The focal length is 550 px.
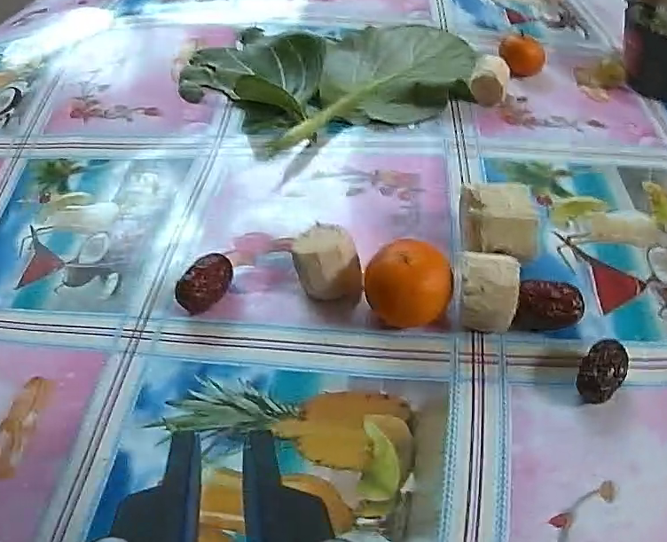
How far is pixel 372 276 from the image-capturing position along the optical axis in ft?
0.69

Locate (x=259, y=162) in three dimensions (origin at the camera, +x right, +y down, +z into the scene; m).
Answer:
(-0.041, -0.062, 0.305)

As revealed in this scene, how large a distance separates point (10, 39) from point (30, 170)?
7.76 inches

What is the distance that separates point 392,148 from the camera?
30.3cm

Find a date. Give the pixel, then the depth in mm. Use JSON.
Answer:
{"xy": [603, 371], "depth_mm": 180}

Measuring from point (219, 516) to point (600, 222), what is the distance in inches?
8.58

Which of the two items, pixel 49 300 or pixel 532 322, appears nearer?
pixel 532 322

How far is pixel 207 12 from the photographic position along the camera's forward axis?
1.310 feet

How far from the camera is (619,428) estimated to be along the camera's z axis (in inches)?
7.01

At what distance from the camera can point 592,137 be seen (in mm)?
298

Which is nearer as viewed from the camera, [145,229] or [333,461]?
[333,461]

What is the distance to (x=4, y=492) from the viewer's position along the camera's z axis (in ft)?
0.58

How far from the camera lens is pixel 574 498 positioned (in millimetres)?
164

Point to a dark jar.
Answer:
(657,46)

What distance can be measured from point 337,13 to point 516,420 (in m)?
0.33

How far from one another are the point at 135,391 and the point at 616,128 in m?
0.31

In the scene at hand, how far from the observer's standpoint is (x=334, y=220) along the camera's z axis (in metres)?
0.27

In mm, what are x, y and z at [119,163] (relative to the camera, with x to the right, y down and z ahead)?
(-131, -69, 319)

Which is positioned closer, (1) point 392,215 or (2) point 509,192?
(2) point 509,192
